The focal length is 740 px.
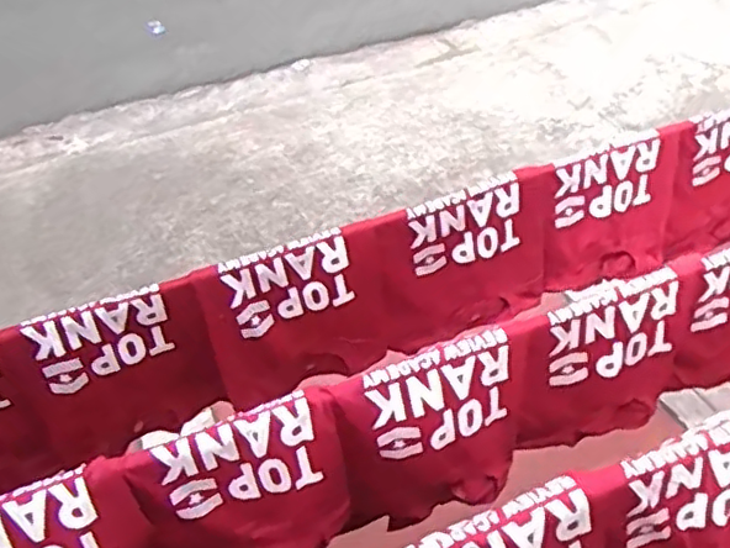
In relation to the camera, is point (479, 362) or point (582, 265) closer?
point (479, 362)

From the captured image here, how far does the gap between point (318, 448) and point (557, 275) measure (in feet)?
2.453

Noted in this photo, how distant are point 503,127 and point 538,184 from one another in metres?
1.346

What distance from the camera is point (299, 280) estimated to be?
4.485 ft

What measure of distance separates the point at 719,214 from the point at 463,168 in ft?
3.587

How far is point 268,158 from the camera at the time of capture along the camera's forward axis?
109.81 inches

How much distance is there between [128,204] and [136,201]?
0.086 feet

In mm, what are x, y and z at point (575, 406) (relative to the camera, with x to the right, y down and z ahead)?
(366, 231, 1283)

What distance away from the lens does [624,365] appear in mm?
1258

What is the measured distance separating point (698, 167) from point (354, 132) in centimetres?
145.5

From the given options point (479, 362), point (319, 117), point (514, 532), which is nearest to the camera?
point (514, 532)

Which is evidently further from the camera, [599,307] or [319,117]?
[319,117]

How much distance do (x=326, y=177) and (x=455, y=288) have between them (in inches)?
48.93

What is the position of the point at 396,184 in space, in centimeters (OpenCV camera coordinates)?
(11.0, -31.2, 256.7)

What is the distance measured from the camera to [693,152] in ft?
5.028

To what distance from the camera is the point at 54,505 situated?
0.998 m

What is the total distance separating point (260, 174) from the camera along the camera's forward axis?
267.2cm

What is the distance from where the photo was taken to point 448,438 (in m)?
1.164

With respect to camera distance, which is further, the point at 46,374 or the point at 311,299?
the point at 311,299

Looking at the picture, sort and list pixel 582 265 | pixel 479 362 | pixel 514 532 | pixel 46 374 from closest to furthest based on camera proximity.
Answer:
pixel 514 532
pixel 479 362
pixel 46 374
pixel 582 265

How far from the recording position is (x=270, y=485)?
110.1 cm

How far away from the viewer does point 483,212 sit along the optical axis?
1.432 m

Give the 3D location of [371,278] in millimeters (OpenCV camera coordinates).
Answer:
(13, 8, 1438)
